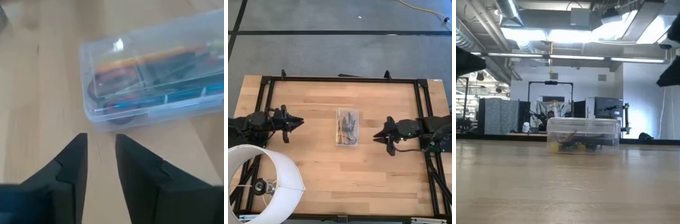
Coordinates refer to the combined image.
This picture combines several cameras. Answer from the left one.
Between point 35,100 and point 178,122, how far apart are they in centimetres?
20.3

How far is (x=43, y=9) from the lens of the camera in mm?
457

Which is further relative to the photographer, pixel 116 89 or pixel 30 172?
pixel 116 89

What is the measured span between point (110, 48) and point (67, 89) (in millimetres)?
108

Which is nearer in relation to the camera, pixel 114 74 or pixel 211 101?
pixel 211 101

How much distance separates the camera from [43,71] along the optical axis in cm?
33.2

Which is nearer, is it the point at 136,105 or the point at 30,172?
the point at 30,172

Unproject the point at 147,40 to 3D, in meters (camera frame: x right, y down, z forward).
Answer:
(0.058, -0.120, 0.348)

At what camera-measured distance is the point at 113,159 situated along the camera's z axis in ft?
0.767

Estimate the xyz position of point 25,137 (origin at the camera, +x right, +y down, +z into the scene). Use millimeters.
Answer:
(-118, 34, 261)

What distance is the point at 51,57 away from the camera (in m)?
0.351

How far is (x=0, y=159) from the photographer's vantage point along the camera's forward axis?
24.5cm

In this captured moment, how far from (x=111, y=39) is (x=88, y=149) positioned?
21.1 centimetres

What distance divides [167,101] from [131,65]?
0.089m

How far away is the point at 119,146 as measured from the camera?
0.098 m

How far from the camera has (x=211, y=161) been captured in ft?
0.735

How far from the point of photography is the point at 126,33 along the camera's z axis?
364 mm
